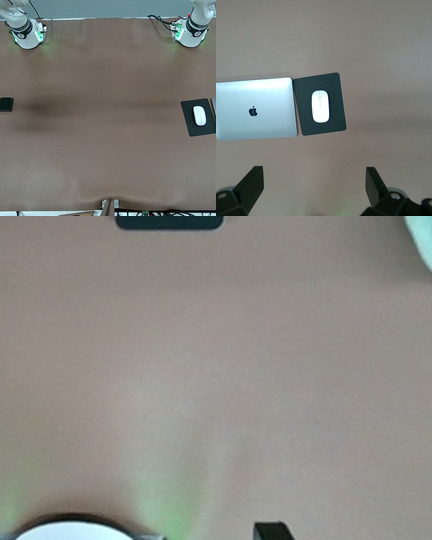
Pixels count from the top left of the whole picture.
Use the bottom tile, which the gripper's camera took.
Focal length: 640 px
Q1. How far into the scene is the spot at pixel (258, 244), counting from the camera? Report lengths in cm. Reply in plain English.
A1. The spot at pixel (258, 244) lies at roughly 44.3 cm from the camera.

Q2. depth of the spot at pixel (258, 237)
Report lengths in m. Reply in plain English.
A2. The spot at pixel (258, 237) has a depth from the camera of 0.439 m.

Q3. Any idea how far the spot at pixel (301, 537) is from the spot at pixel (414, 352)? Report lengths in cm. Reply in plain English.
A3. A string stretched from the spot at pixel (301, 537) to the spot at pixel (414, 352) would measure 27.1 cm.

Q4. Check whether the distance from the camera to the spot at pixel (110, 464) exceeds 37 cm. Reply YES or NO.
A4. YES

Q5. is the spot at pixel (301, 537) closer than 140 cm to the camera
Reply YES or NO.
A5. YES

